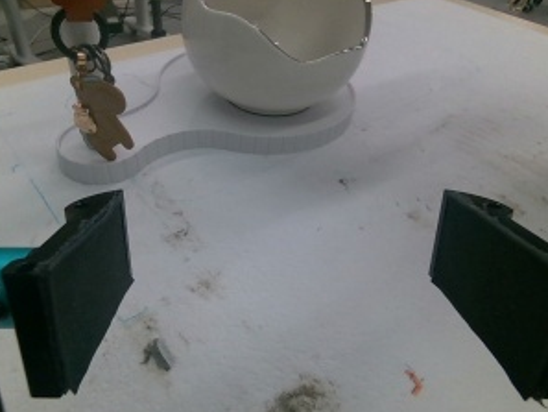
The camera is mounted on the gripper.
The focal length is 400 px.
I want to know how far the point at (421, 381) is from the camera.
18.5 cm
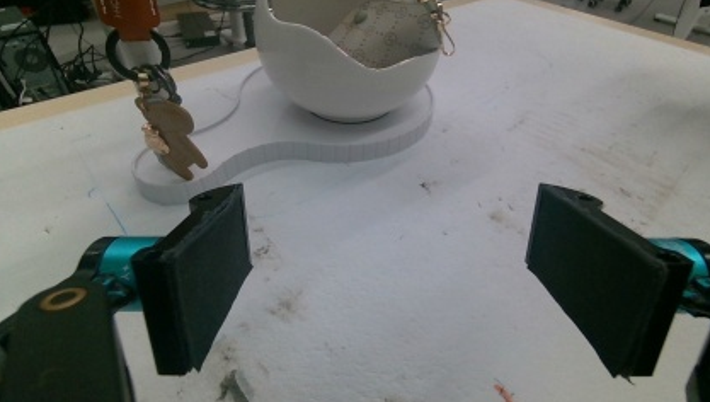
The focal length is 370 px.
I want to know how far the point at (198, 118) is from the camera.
28.8 cm
